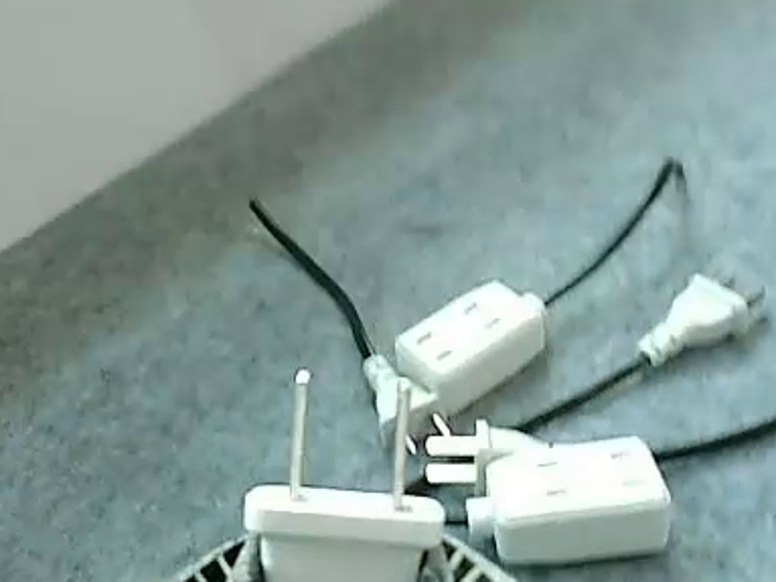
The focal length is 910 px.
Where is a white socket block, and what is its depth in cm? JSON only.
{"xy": [489, 333], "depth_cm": 32.3}
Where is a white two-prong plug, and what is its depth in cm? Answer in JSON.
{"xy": [341, 552], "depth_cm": 11.3}
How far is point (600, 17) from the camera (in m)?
0.531
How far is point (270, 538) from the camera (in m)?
0.113
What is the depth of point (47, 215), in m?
0.486
